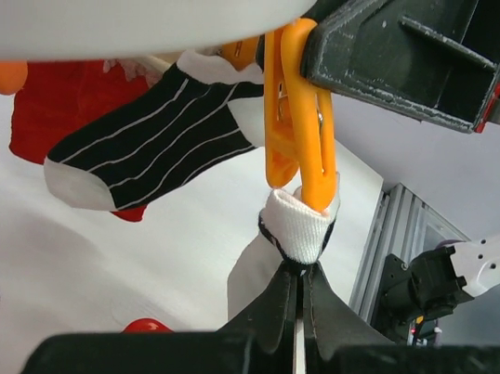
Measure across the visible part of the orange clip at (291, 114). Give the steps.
Physical size ≈ 2.1 cm
Opposite edges: (265, 115), (332, 114)
Apparent size = sqrt((332 - 265)^2 + (115 - 114)^2) = 67 px
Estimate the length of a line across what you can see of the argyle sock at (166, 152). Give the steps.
Physical size ≈ 6.2 cm
Opposite edges: (138, 97), (182, 184)
Apparent size = sqrt((182 - 138)^2 + (184 - 97)^2) = 97 px
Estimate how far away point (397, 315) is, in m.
0.581
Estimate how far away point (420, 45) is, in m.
0.121
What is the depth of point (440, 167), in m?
0.755
